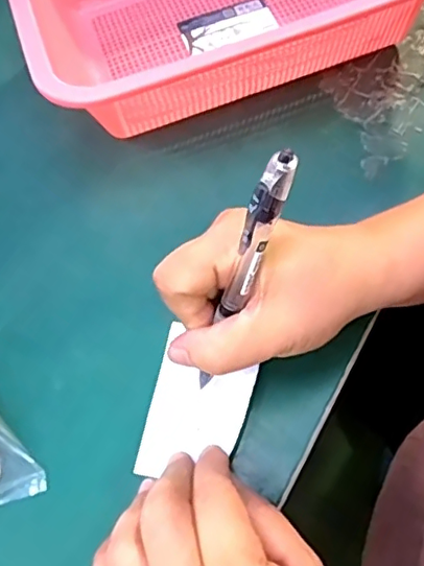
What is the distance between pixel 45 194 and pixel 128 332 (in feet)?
0.352

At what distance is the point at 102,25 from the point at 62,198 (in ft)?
0.501

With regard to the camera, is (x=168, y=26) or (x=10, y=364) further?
(x=168, y=26)

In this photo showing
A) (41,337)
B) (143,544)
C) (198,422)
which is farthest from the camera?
(41,337)

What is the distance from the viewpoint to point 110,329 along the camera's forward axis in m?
0.334

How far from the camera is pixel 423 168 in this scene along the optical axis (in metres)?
0.347

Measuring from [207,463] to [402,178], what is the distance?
19.9 centimetres

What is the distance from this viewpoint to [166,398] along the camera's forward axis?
316 mm

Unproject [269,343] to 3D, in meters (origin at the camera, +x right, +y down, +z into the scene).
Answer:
(0.026, 0.026, 0.261)

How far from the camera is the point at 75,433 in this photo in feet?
1.025

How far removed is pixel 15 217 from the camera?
0.367m

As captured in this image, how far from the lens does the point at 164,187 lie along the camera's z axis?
1.178 ft

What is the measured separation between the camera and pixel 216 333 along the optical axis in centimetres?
26.2

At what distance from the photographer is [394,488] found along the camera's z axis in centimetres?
37.5

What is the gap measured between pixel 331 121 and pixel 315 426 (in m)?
0.190

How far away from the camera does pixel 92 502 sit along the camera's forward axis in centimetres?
29.9

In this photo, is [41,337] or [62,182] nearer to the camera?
[41,337]

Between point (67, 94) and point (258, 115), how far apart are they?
12.7 centimetres

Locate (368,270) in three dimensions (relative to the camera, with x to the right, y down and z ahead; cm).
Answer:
(7.1, -0.6, 26.5)

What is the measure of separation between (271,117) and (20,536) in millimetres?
273

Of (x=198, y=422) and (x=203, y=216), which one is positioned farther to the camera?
(x=203, y=216)

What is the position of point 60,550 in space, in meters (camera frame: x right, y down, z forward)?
(-0.070, 0.124, 0.293)

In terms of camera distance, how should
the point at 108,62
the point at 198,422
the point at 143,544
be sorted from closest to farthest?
the point at 143,544, the point at 198,422, the point at 108,62
